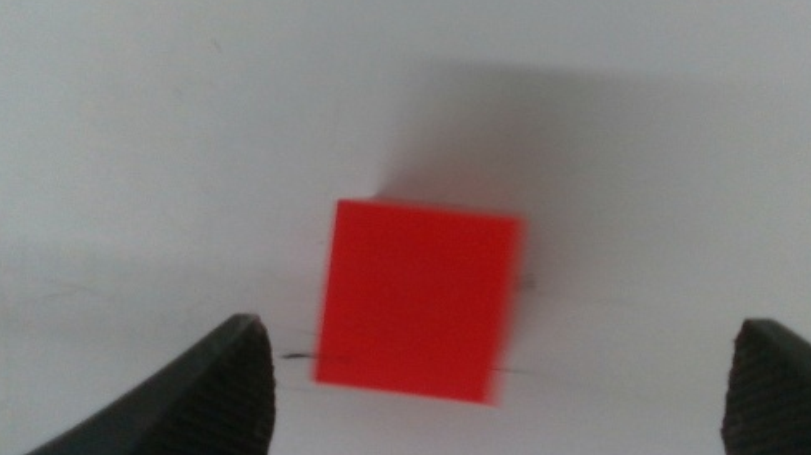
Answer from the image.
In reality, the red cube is 4.7 centimetres wide.
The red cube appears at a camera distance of 19.4 centimetres.
